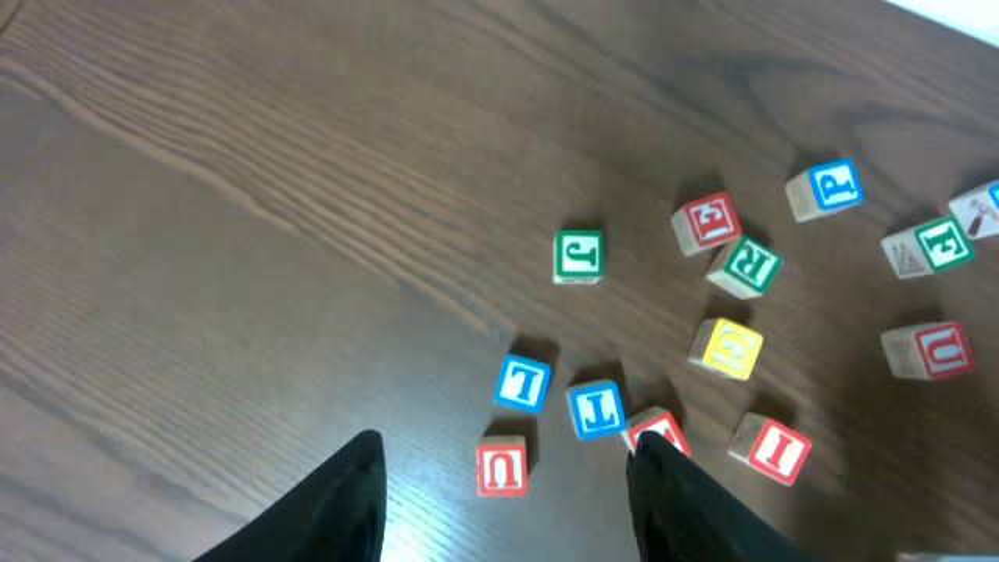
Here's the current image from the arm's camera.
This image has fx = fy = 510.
To grasp the blue block at pixel (525,373), the gripper must open about 1.2 inches.
In this image, the depth of the blue block at pixel (525,373) is roughly 12.4 inches.
The cube at pixel (706,220) has a depth from the camera of 12.8 inches.
